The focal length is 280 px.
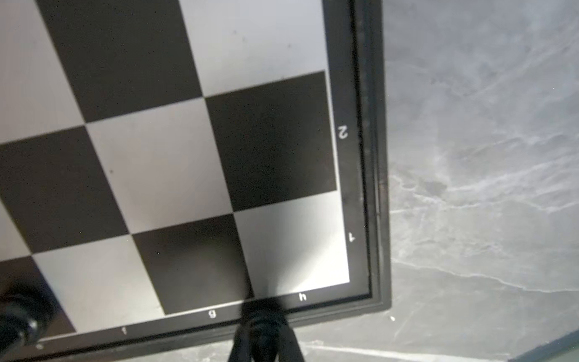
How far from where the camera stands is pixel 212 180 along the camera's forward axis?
89 mm

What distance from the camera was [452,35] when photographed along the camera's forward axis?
4.04 inches

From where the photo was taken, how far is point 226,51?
0.077 metres

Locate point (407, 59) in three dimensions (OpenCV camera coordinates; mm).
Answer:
(41, -40, 104)

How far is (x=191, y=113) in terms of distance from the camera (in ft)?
0.265

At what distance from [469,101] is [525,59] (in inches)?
0.84

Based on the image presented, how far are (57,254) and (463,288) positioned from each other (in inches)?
6.82

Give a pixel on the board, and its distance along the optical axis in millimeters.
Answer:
[156, 171], 85 millimeters

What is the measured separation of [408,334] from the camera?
151 millimetres

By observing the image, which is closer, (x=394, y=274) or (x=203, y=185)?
(x=203, y=185)

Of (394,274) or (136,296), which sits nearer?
(136,296)

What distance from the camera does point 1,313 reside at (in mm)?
88

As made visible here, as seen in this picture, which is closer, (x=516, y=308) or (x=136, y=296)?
(x=136, y=296)

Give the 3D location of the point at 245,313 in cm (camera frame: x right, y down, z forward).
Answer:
(-1.8, 4.8, 10.9)

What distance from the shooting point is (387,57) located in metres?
0.102

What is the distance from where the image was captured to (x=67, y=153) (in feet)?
0.263

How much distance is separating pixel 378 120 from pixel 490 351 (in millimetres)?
150

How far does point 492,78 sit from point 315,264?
0.295ft
